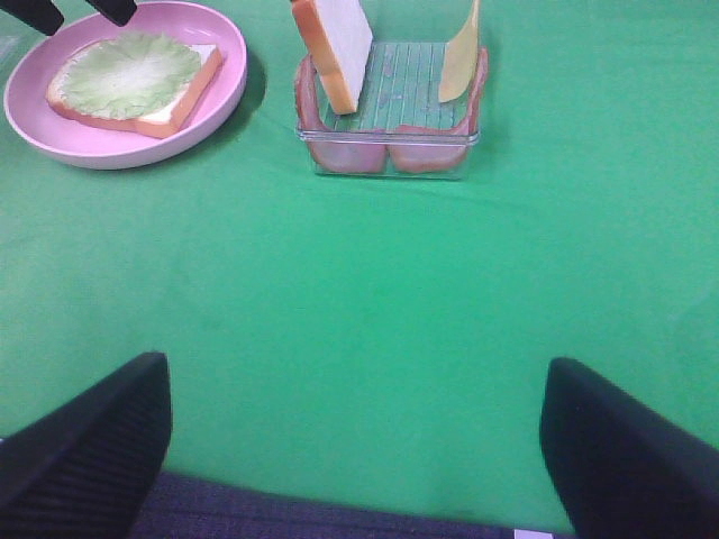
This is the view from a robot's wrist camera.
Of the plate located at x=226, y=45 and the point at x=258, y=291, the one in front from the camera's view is the point at x=258, y=291.
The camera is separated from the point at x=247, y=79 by 0.52 meters.
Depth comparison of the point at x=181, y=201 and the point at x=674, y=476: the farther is the point at x=181, y=201.
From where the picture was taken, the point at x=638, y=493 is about 0.09 meters away.
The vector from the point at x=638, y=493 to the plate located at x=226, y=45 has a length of 0.52 meters.
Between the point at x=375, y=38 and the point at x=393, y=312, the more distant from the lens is the point at x=375, y=38.
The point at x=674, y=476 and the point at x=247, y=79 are 0.50 meters apart.
